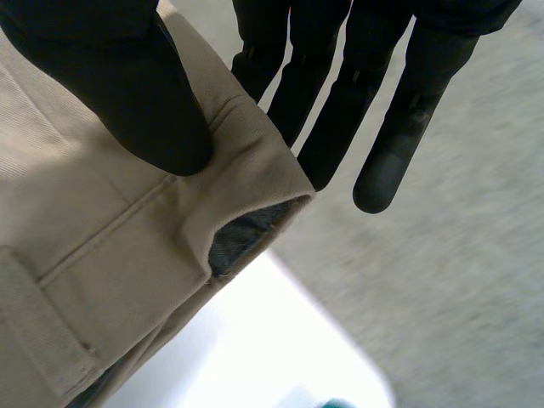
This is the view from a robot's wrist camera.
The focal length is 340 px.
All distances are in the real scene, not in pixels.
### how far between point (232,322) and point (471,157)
45.1 centimetres

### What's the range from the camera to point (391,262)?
60.6 centimetres

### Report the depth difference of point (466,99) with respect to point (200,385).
17.1 centimetres

